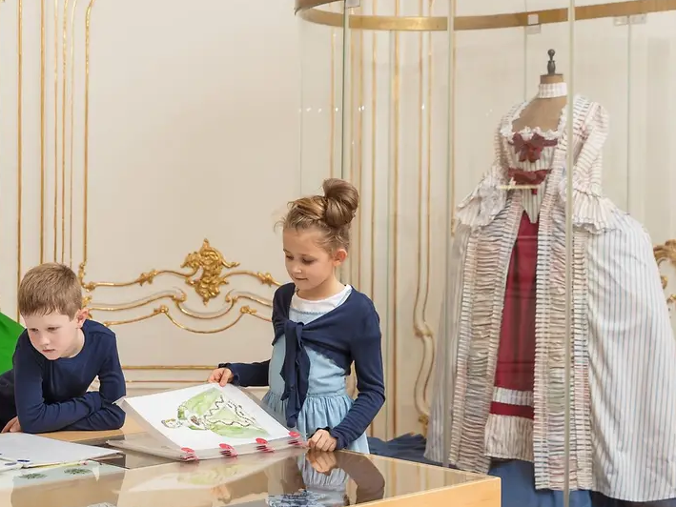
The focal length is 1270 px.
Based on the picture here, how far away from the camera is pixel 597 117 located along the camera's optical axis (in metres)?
3.67

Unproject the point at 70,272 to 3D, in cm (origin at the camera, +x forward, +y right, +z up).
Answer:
(285, -61, -4)

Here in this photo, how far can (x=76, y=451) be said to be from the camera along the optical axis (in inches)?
92.5

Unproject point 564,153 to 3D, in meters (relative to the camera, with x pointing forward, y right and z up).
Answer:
(3.66, 0.62, 0.27)

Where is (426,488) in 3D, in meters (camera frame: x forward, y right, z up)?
(2.18, 0.15, -0.39)

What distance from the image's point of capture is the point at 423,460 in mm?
3891

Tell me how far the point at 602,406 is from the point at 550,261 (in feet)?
1.38

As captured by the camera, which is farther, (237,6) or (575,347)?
(237,6)

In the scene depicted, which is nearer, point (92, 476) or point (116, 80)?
point (92, 476)

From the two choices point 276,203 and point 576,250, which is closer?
point 576,250

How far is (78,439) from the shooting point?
254 cm

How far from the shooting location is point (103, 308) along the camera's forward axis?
5.54 metres

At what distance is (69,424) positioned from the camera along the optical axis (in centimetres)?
292

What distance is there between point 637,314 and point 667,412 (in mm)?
276

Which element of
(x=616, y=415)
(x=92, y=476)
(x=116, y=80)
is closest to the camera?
(x=92, y=476)

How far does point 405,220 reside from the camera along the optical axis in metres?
3.89

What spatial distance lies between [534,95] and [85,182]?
242cm

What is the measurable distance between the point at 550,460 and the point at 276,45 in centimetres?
272

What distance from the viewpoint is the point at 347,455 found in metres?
2.48

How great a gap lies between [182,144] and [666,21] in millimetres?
2575

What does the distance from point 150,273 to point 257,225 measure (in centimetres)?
53

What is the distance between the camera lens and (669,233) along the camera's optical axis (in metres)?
3.66

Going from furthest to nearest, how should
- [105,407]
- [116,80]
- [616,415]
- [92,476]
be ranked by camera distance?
[116,80] > [616,415] > [105,407] > [92,476]
